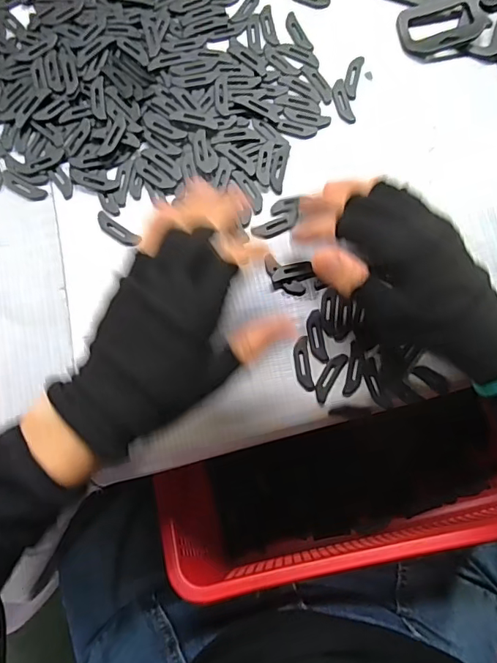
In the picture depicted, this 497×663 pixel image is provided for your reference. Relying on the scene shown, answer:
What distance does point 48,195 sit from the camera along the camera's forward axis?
0.346 metres

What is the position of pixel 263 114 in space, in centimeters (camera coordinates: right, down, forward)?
(1.1, -15.9, 35.6)

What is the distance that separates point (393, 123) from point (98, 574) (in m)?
0.464

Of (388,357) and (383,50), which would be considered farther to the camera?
(383,50)

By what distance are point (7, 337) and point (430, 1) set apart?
1.313 ft

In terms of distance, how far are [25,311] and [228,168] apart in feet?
0.565

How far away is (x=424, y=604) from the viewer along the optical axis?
0.417 m

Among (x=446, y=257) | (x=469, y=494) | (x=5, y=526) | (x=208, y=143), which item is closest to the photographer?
(x=5, y=526)

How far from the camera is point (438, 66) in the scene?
36.8 centimetres

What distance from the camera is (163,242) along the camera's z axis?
0.278 m

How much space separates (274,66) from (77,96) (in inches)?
5.82

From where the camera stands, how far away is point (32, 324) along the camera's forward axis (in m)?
0.326

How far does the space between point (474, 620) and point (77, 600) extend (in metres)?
0.367

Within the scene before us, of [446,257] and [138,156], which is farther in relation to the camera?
[138,156]

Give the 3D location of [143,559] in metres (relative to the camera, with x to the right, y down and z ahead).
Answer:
(-0.098, 0.213, 0.448)

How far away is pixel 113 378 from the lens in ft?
0.814

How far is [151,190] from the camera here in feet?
1.136

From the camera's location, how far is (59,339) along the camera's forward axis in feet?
1.064

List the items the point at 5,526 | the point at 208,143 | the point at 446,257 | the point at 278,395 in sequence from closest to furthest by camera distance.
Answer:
the point at 5,526, the point at 446,257, the point at 278,395, the point at 208,143

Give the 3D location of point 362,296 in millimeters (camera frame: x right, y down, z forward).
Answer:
(70, -21, 293)

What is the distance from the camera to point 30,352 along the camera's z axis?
322mm

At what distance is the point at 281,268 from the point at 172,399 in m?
0.127

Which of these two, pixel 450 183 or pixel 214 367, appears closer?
pixel 214 367
